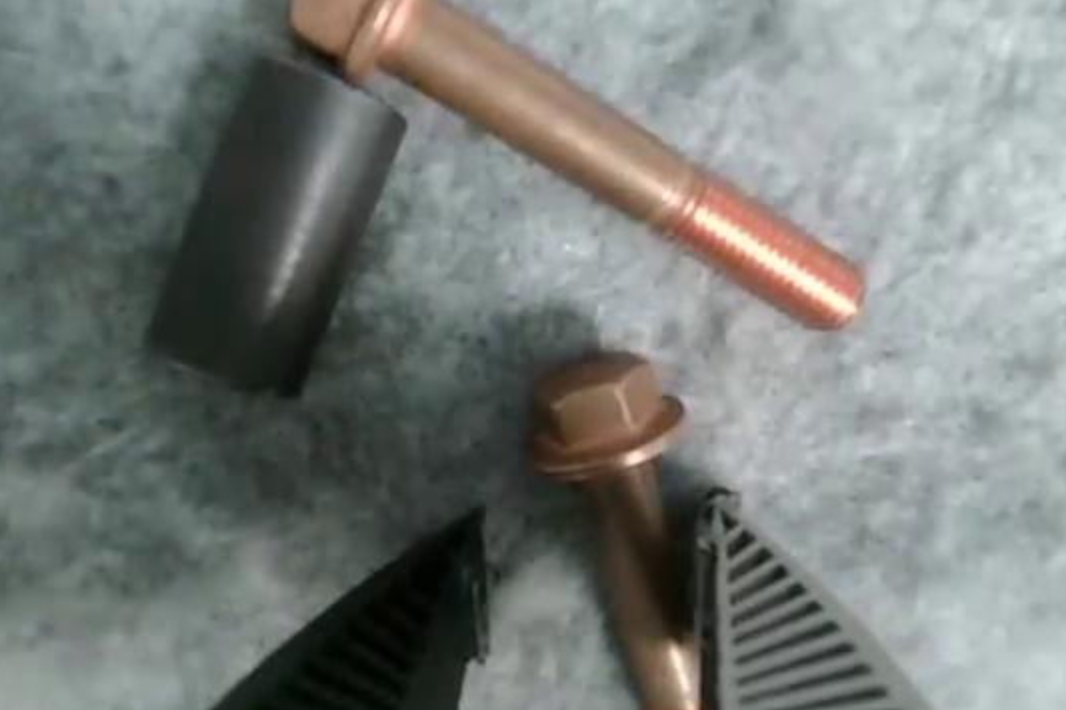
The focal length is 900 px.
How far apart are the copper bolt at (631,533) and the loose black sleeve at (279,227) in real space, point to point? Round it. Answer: Approx. 2 inches
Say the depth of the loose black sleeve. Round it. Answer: Approx. 4 inches
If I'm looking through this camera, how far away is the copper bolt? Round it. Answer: Approx. 4 inches
